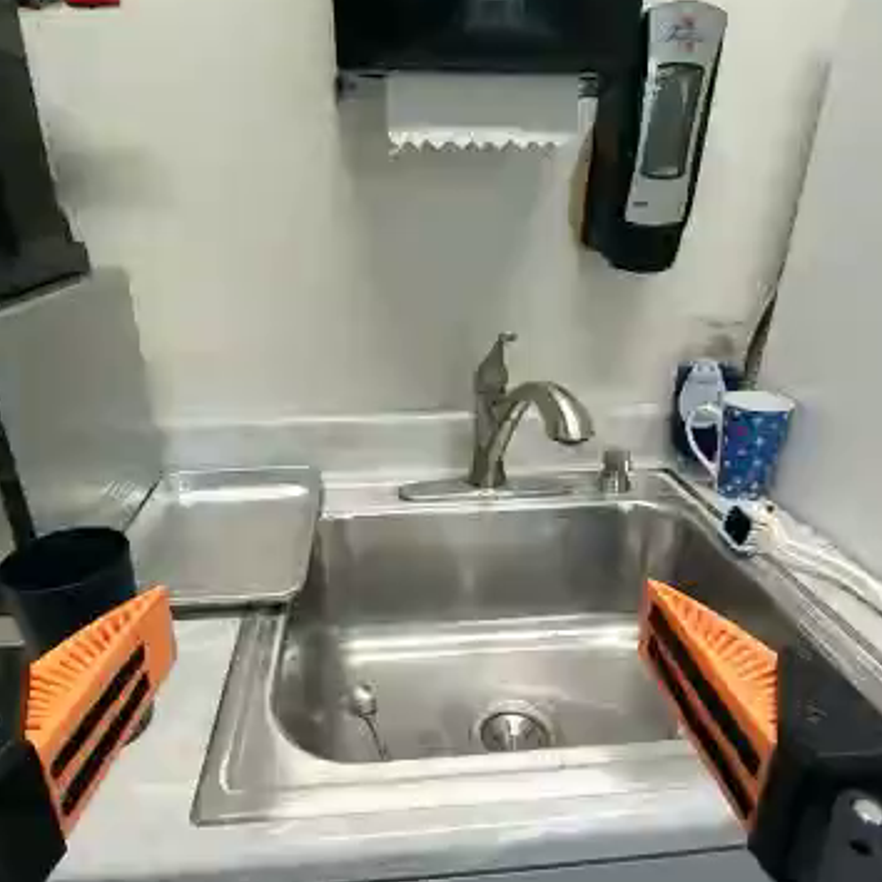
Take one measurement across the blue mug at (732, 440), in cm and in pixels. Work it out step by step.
Real size ≈ 14.9 cm
Endpoints: (720, 493), (745, 392)
Size in the image = √((745 - 720)² + (493 - 392)²) = 104 px
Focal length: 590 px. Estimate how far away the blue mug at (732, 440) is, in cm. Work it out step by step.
Depth = focal length · real size / size in the image = 590 · 14.9 / 104 = 84.5 cm
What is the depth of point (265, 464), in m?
0.924
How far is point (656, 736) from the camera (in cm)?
73.3
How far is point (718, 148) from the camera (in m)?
0.809
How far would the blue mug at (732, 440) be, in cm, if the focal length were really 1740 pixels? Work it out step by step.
Depth = focal length · real size / size in the image = 1740 · 14.9 / 104 = 249.3 cm
